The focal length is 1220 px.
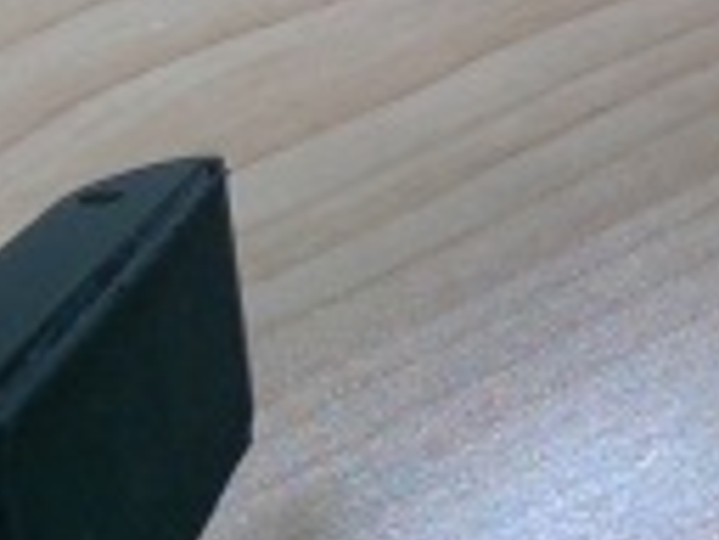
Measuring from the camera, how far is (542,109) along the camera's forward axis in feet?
0.481

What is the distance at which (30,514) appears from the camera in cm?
7.4

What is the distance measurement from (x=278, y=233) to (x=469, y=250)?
0.021 m

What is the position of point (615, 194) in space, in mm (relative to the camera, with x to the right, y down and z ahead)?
(29, -9, 138)

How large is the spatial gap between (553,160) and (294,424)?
0.141 feet

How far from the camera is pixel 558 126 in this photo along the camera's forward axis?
0.475 ft

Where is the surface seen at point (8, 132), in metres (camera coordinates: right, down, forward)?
(-0.039, -0.016, 0.154)

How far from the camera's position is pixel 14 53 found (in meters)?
0.161

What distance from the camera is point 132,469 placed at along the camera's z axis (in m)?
0.086

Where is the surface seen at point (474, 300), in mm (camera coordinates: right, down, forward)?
(13, 3, 133)

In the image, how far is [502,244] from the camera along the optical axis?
13.6 centimetres

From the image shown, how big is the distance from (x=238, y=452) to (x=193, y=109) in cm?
5.0

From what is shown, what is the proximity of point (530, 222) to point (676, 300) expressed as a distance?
1.9cm

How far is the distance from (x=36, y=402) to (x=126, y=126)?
0.269 feet

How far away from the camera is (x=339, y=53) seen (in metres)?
0.155

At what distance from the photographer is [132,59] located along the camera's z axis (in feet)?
0.519

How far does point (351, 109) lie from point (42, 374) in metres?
0.081

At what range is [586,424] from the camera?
12.3cm

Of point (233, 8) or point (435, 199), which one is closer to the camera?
point (435, 199)
